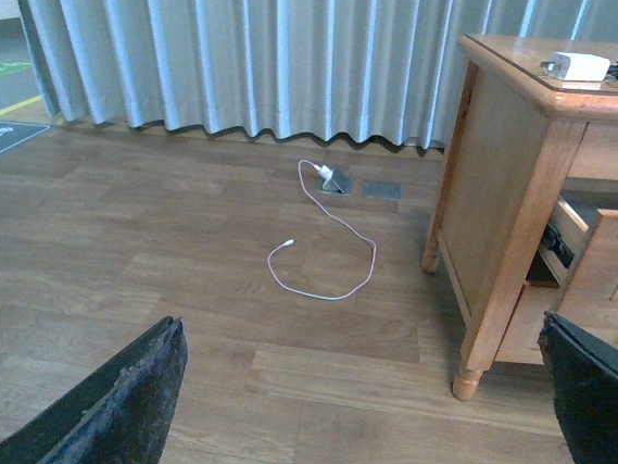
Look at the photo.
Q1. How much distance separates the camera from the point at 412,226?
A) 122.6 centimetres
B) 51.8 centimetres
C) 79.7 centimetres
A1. A) 122.6 centimetres

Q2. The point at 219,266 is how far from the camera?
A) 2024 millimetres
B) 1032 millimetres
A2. B) 1032 millimetres

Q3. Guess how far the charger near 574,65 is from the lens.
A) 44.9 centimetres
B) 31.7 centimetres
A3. A) 44.9 centimetres

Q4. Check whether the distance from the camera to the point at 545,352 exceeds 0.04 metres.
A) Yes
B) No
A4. A) Yes

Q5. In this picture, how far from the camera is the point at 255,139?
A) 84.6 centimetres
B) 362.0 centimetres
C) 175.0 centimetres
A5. C) 175.0 centimetres

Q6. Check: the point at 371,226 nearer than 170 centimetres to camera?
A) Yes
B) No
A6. A) Yes

